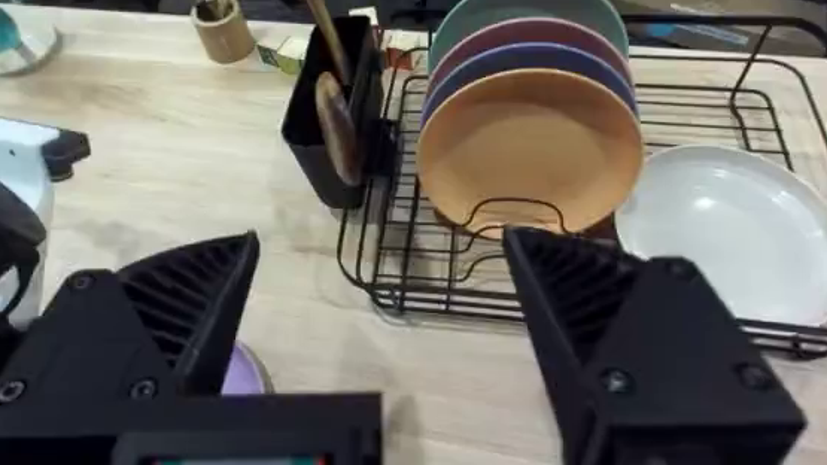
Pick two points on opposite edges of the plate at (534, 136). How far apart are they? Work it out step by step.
True span ~ 17.3 cm
Opposite edges: (417, 162), (641, 141)
Span in the image = sqrt((641 - 417)**2 + (162 - 141)**2) = 225 px
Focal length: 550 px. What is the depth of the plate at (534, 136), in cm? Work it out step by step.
Distance from the camera = focal length * true span / span in the image = 550 * 17.3 / 225 = 42.3 cm
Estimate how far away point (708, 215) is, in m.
0.48
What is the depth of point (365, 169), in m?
0.50
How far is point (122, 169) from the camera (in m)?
0.60
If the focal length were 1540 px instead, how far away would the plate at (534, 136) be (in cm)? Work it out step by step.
Distance from the camera = focal length * true span / span in the image = 1540 * 17.3 / 225 = 118.4 cm
